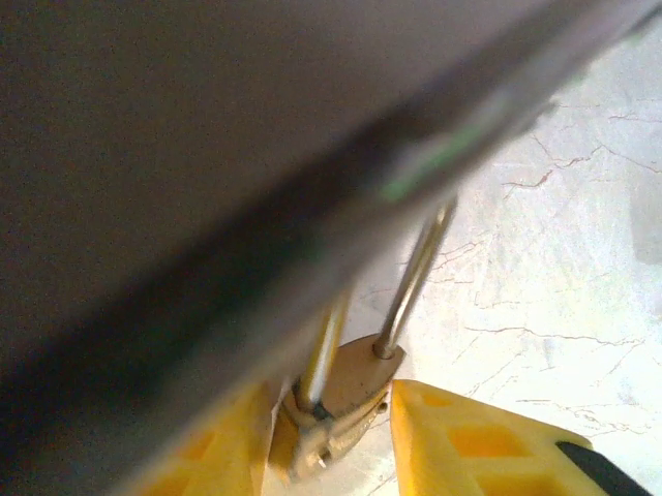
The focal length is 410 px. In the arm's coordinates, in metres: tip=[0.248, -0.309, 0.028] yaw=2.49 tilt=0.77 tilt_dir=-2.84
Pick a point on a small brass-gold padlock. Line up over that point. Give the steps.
Small brass-gold padlock: pixel (336, 398)
Spot straight below the gripper: (328, 402)
Offset right in the picture ~ -0.007 m
Offset up in the picture ~ 0.004 m
Picture right, in the arm's axes = (cos(yaw), sin(yaw)) = (cos(2.49), sin(2.49)) = (-0.795, 0.606)
Picture up, in the arm's axes = (-sin(yaw), cos(yaw)) = (-0.606, -0.795)
Move = offset right * picture right + offset up * picture up = -0.007 * (-0.795, 0.606) + 0.004 * (-0.606, -0.795) = (0.003, -0.007) m
New position = tip + move = (0.248, -0.309) + (0.003, -0.007) = (0.251, -0.316) m
Distance to move = sqrt(0.003**2 + (-0.007)**2) = 0.008 m
Already lined up (within 0.02 m)? 0.008 < 0.02, so yes
